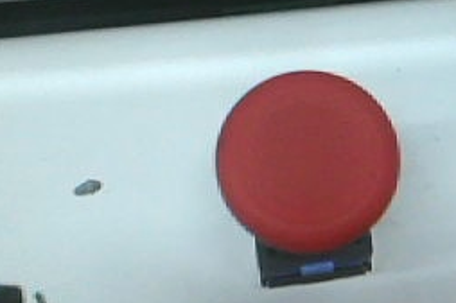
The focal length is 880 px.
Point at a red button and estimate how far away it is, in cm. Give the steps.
Location: (307, 146)
Opposite edges: (218, 162), (399, 162)
Span in pixels = 399 - 218 = 181 px
Actual span ≈ 3.8 cm
Distance from the camera = focal length · actual span / span in pixels = 880 · 3.8 / 181 = 18.5 cm
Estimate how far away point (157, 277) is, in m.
0.242
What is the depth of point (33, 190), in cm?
25.0
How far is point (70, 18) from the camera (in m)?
0.266
